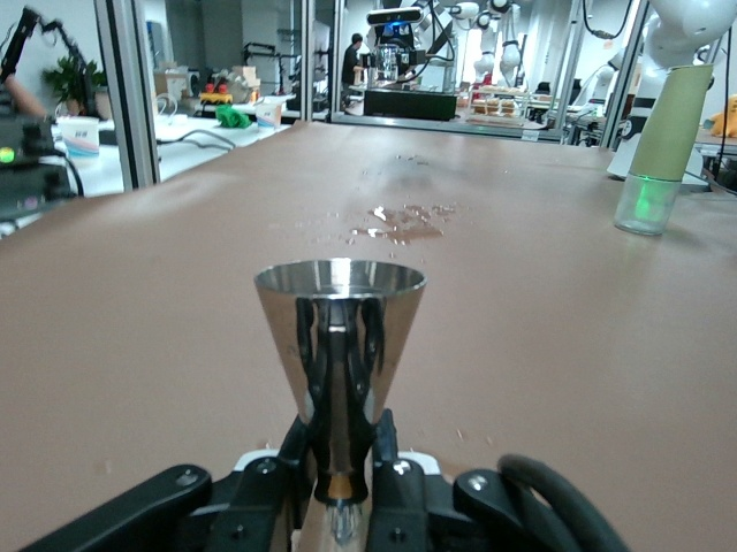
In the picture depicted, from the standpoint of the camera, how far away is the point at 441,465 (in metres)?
0.242

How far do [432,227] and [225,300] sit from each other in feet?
1.104

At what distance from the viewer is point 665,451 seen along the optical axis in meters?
0.263

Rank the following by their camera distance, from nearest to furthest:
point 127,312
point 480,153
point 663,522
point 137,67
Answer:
1. point 663,522
2. point 127,312
3. point 137,67
4. point 480,153

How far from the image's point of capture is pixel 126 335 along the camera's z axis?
13.16 inches

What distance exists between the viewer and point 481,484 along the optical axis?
10.9 cm

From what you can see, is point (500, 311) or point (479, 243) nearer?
point (500, 311)

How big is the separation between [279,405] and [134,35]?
557mm

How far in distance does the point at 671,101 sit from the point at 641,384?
1.559 feet

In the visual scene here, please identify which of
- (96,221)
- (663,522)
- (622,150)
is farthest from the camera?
(622,150)

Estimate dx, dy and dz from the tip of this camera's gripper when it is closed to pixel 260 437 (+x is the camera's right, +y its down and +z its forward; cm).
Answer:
(-5.2, 2.6, 8.7)

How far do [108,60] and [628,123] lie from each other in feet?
3.575

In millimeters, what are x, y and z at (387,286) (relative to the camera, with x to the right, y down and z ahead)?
(5, 2, 133)

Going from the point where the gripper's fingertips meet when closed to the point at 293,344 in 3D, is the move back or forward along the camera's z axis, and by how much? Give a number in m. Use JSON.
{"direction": "back", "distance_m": 0.053}

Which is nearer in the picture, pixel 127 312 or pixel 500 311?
pixel 127 312

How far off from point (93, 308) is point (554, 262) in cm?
48.3

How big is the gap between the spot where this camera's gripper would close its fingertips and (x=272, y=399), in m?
0.129

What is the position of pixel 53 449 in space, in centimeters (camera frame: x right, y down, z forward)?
(-16.8, 8.9, 23.4)

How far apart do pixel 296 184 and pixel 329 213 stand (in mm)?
188

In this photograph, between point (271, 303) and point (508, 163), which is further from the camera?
point (508, 163)

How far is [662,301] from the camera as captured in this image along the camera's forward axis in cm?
45.7

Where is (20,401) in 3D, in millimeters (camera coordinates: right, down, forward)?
(-209, 72, 263)

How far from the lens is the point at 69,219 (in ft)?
1.813

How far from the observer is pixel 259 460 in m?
0.122

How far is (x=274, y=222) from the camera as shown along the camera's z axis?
0.601m

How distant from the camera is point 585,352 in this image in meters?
0.358

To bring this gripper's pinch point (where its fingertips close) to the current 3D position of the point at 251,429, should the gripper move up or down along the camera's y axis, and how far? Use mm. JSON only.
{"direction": "down", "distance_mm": 23}
